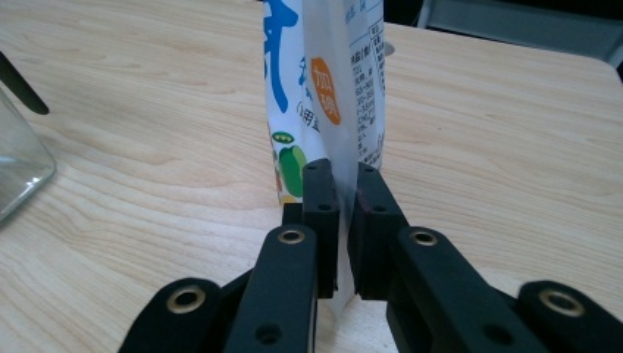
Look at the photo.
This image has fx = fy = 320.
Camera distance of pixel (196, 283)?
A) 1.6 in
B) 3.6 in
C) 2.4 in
C
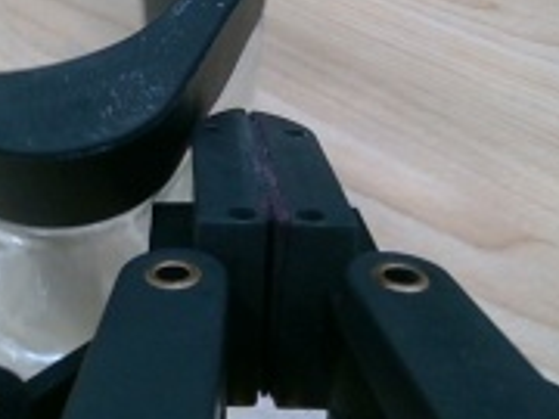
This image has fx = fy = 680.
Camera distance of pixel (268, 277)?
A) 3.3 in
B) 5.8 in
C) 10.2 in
A
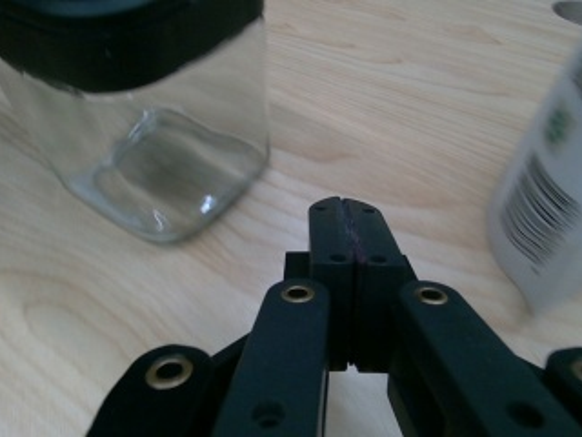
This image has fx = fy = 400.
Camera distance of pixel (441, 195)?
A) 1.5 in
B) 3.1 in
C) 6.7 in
C
